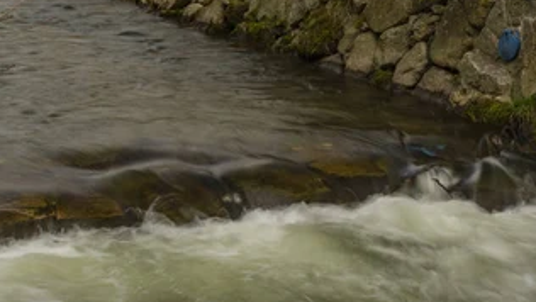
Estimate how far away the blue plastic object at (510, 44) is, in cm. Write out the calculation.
Endpoints: (509, 27), (509, 62)
Real span ≈ 34.7 cm
Span in pixels = 62 − 27 = 35 px
Focal length ≈ 930 px
Distance from the camera = focal length × real span / span in pixels = 930 × 34.7 / 35 = 922.0 cm
